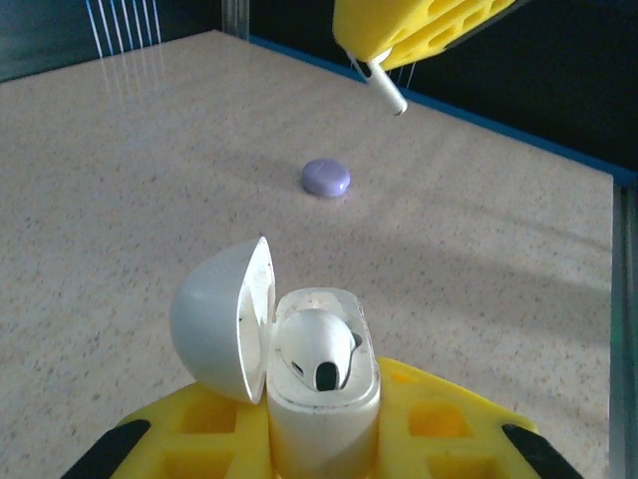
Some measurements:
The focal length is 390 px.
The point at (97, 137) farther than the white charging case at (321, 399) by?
35.9 cm

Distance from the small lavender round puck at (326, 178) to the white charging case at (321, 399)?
33.6 cm

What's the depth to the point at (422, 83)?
64.2 cm

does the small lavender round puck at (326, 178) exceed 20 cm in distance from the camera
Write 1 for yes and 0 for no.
1

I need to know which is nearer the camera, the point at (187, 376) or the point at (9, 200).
the point at (187, 376)

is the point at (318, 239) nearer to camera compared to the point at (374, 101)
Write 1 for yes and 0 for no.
1

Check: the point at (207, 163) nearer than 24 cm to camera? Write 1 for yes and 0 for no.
0

